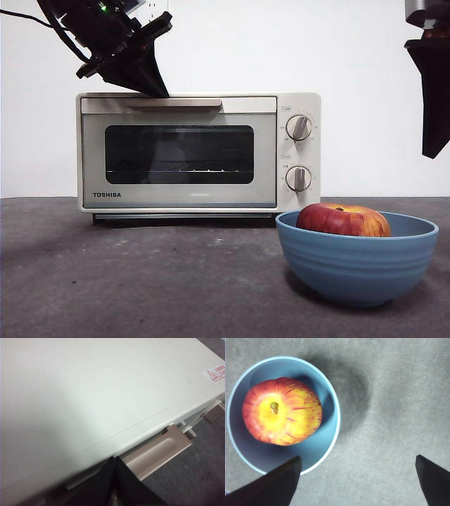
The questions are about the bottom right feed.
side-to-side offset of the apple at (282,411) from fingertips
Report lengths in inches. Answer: 3 in left
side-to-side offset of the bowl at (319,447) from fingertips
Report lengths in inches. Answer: 2 in left
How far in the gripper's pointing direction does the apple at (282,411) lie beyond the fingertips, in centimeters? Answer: 6 cm
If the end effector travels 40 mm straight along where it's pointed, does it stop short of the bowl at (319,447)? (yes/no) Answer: yes
